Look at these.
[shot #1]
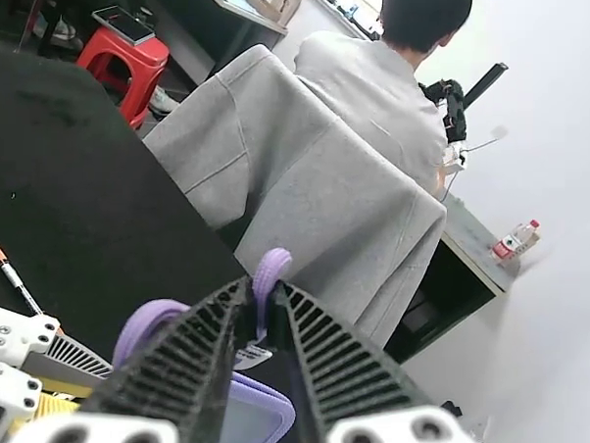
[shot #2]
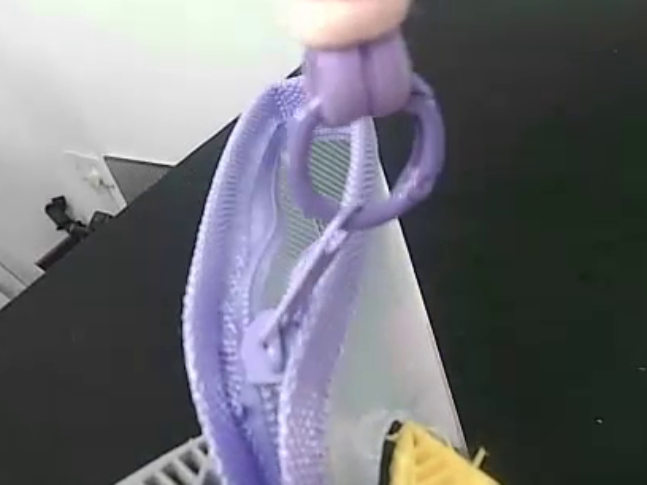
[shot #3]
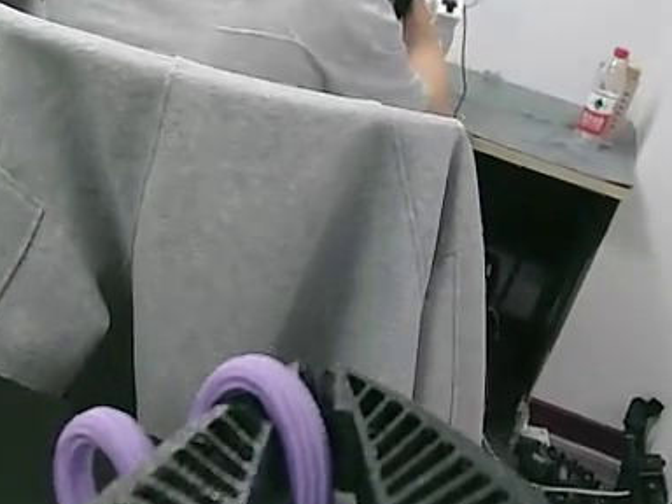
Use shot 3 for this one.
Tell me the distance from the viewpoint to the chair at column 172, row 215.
27.0 inches
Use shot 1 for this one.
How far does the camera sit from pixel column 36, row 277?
18.1 inches
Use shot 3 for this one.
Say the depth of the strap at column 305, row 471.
4.6 inches
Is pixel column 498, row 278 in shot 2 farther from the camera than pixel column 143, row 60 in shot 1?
No
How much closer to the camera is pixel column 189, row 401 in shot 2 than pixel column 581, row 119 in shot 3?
56.7 inches
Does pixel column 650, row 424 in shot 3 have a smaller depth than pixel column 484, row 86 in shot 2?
No
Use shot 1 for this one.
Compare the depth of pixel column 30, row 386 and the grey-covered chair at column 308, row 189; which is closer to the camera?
Pixel column 30, row 386
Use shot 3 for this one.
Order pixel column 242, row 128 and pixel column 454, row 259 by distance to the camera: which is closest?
Pixel column 242, row 128
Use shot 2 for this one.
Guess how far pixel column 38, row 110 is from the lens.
74.9 inches
